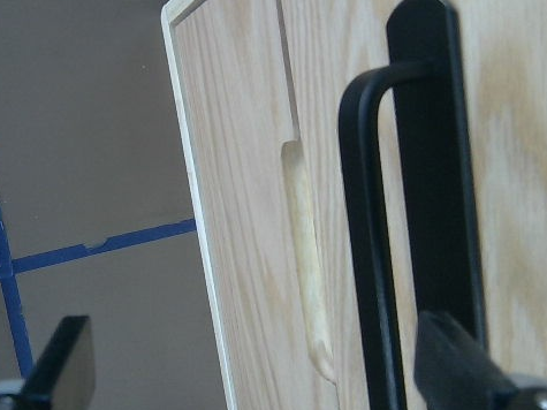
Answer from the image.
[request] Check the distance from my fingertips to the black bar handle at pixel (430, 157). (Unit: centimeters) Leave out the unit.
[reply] 8.3
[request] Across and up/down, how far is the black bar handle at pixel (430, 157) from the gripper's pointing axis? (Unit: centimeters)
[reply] right 6.0; up 4.8
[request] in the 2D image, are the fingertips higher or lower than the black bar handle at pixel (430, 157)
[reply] lower
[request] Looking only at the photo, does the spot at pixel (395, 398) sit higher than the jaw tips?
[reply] no
